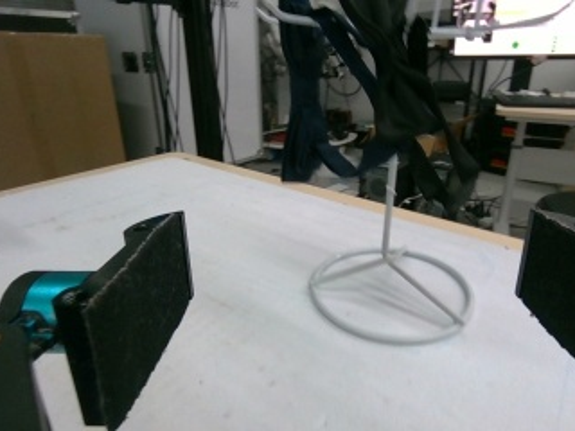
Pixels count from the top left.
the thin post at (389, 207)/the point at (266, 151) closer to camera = The thin post at (389, 207).
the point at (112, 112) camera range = 2.03 m.
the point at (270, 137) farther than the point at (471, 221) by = 1.15 m.
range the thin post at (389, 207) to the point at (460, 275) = 0.10 m.
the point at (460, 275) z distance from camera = 0.34 m.
